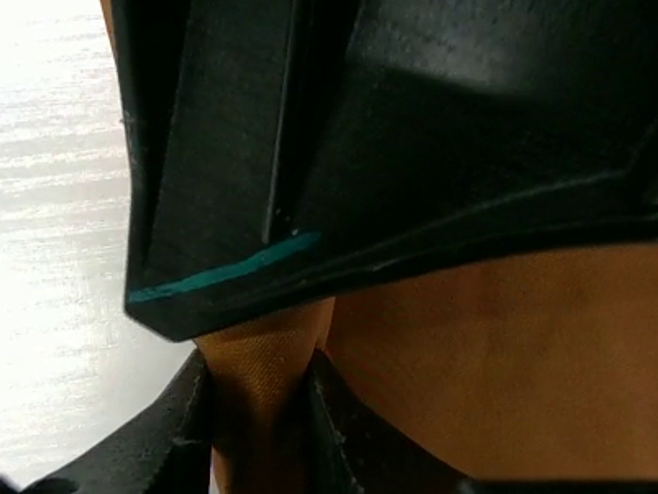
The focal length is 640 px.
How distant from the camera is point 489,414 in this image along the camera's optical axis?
0.553 feet

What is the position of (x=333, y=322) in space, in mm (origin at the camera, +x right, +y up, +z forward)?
(1, -18, 154)

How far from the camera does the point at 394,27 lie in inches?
2.86

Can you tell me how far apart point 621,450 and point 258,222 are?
14.0 cm

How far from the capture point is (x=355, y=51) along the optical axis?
0.08m

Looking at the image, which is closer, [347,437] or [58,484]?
[58,484]

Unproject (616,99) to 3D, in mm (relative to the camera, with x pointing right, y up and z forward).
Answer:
(28, 14, 66)

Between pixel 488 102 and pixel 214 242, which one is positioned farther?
pixel 214 242

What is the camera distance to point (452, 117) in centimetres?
7.4

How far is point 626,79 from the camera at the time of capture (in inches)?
2.55

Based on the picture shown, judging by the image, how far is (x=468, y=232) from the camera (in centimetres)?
7.6

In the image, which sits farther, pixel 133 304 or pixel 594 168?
pixel 133 304

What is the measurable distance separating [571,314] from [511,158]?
0.11 meters

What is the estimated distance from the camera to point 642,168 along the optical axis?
2.57 inches

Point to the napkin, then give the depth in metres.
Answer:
(565, 360), 0.173 metres

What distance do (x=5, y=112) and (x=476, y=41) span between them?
10.9 cm

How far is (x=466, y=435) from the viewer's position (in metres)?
0.17
